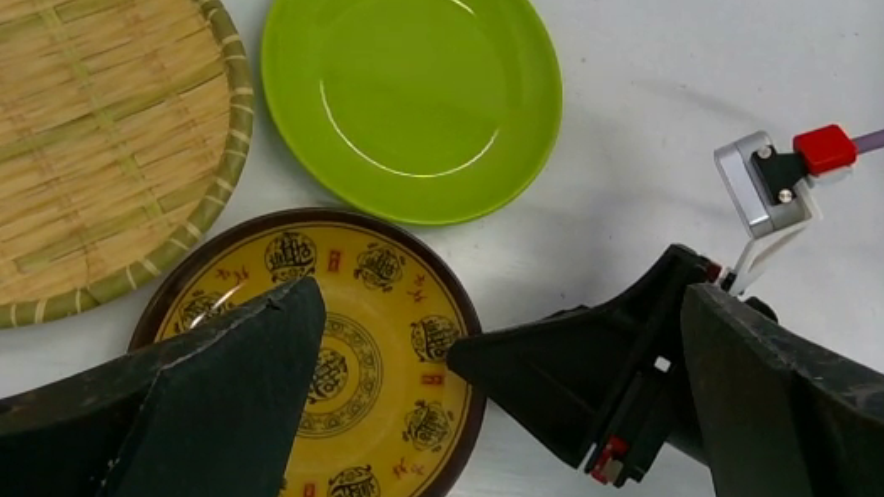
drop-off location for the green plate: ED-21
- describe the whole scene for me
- A round woven tray, a plain green plate and a yellow plate with a dark rim and printed symbols sit close together on a white surface. Black gripper parts cover the lower part of the view, and a metal bracket with a red connector and a purple cable is on the right.
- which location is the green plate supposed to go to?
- The green plate should go to ED-21.
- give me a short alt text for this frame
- Wrist-camera view of a woven tray, a green plate and a patterned yellow plate on a white surface, with black gripper parts in the foreground.
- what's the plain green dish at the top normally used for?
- It looks like a plate, normally used for serving or holding food.
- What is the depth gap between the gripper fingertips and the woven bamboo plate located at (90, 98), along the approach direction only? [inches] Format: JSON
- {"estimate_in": 5.0}
